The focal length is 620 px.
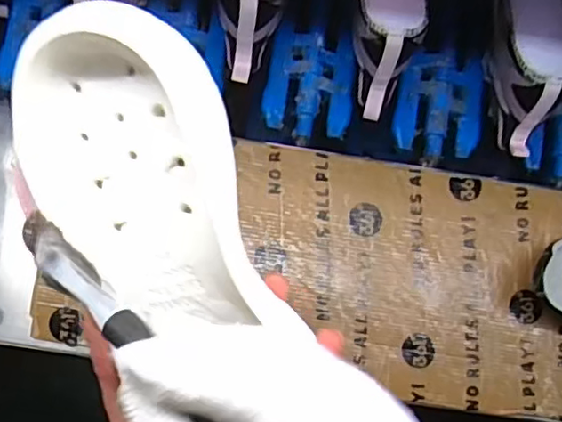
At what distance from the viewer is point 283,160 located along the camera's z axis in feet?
2.061

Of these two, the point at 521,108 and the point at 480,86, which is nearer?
the point at 521,108

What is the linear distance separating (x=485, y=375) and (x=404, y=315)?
100mm

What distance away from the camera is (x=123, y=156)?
0.265 metres

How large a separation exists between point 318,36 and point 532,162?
26.1cm

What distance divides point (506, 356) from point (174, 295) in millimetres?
442

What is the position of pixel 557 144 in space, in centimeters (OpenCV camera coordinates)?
(29.0, -6.4, 67.6)

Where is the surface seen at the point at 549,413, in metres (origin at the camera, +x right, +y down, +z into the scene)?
(0.268, 0.203, 0.599)

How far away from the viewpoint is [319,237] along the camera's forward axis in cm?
61.5

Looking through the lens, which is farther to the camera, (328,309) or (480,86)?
(480,86)

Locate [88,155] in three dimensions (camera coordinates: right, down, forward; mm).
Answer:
(-82, -22, 266)

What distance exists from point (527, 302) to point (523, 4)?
0.935 ft

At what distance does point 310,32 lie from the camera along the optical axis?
684mm

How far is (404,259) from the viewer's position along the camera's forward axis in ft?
2.026

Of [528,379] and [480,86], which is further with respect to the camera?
[480,86]

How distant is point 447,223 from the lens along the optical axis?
62.6 cm

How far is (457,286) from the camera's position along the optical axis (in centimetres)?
61.6

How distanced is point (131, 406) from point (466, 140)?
1.818ft

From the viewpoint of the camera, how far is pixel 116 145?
0.265 m

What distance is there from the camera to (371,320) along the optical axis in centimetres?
60.7

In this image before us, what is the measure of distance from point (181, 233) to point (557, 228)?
480mm
